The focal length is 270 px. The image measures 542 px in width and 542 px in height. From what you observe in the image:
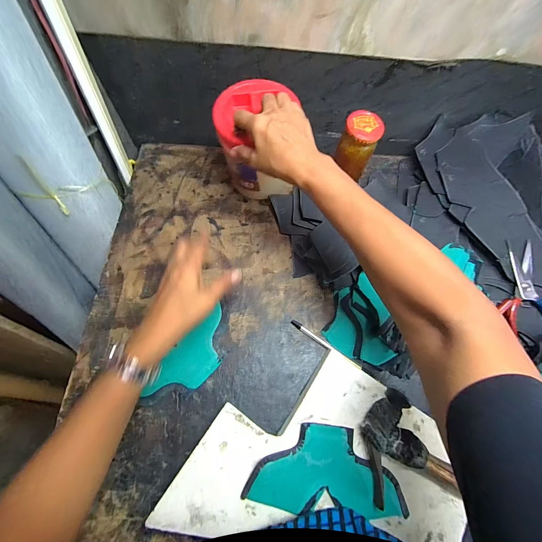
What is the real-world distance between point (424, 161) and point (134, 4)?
0.533 metres

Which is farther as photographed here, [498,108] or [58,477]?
[498,108]

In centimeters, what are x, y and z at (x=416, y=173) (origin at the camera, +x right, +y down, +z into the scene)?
(28.1, -18.8, 51.1)

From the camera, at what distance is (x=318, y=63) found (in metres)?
0.441

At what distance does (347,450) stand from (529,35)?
0.640 meters

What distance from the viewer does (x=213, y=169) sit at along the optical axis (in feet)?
1.687

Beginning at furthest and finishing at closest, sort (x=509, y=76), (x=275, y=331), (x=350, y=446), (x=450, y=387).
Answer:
(x=509, y=76), (x=275, y=331), (x=350, y=446), (x=450, y=387)

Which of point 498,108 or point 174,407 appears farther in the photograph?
point 498,108

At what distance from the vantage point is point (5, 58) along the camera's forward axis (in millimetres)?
264

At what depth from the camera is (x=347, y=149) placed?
0.444 m

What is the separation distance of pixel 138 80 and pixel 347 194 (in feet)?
1.533

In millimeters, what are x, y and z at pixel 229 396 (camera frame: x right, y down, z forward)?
(-57, 171, 362)

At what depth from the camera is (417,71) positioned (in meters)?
0.433

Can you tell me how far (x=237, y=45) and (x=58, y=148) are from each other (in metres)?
0.312

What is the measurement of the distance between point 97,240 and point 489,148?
0.704 metres

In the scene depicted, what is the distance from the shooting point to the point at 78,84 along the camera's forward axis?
0.378 m

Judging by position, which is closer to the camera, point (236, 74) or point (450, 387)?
point (450, 387)

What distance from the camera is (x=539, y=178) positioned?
426 mm

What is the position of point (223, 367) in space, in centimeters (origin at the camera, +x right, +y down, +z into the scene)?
(-6.7, 13.6, 37.6)

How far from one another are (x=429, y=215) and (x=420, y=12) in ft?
0.949

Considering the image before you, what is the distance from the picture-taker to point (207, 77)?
1.542 feet

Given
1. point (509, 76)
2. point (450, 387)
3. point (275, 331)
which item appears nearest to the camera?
point (450, 387)

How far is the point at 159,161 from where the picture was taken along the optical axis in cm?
51.9
